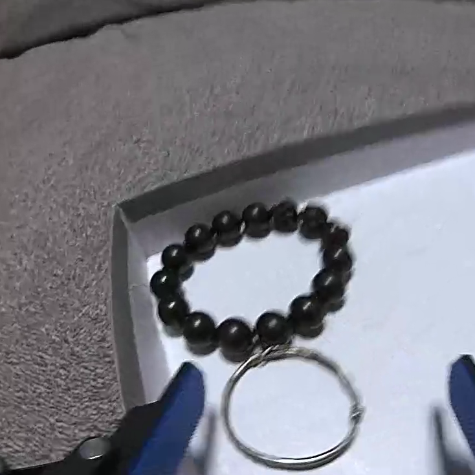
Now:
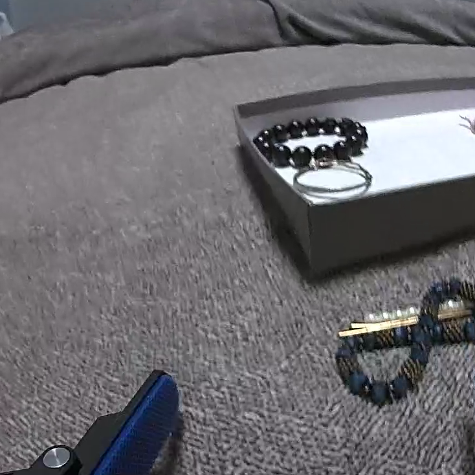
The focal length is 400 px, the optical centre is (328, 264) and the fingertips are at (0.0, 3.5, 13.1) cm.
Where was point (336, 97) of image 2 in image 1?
[297, 159]
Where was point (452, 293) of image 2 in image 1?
out of view
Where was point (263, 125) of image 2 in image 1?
[169, 236]
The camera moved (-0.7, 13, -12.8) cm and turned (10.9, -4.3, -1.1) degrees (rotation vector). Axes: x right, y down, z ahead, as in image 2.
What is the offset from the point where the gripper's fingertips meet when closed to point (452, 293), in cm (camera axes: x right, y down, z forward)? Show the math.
Match in image 1: out of view, so can't triangulate
Depth by eye ≈ 16.0 cm
Right of the camera ≈ 5.2 cm
Down from the camera ≈ 1.2 cm
Offset = (right, down, depth) − fingertips = (5.2, 1.2, 16.0) − (0.0, 3.5, 13.1) = (5.2, -2.3, 2.9) cm
Is that point where the fingertips would close? no
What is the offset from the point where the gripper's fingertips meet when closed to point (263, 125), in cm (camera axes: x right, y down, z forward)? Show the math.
Match in image 1: (169, 236)
Lens distortion: small
Without the rotation = (169, 236) rotated by (-10.9, 4.3, 1.1) degrees = (202, 309)
Parallax in y = 309 − 125 = 184 px
Pixels from centre = 309 − 264 = 45 px
Depth = (focal length × move down − pixels from centre × move ahead) / parallax = (400 × 13 − 45 × (-12.8)) / 184 = (5200 − (-576)) / 184 = 5776 / 184 = 31.4 cm
Right of the camera ≈ -5.3 cm
Down from the camera ≈ -11.4 cm
Offset = (right, down, depth) − fingertips = (-5.3, -11.4, 31.4) − (0.0, 3.5, 13.1) = (-5.3, -14.9, 18.3) cm
Is that point where the fingertips would close? no
